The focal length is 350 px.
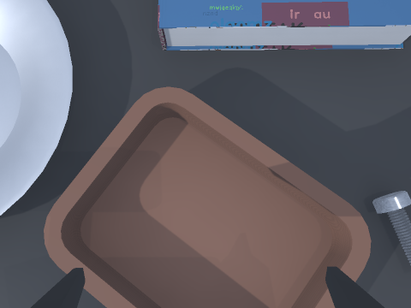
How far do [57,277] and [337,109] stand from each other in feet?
0.539

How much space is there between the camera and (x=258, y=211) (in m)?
0.172

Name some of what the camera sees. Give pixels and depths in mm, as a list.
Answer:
- tray [200, 216]: 171 mm
- bolt [404, 230]: 163 mm

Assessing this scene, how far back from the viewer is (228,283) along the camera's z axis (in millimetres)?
166

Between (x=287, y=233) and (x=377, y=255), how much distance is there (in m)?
0.044

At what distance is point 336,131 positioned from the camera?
18.2 centimetres

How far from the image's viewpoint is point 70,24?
0.193 m

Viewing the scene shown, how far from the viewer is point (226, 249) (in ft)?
0.553

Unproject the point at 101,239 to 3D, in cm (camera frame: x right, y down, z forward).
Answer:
(-5.1, 4.1, 16.9)

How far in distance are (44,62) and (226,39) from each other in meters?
0.093

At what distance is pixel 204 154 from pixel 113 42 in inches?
3.17

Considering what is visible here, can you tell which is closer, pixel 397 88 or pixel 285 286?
pixel 285 286

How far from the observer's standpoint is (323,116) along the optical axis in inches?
7.22

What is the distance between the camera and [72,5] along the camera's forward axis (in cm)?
19.6

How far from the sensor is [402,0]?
0.169 m

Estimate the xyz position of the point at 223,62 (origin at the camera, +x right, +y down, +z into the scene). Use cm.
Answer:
(0.9, -4.9, 18.9)
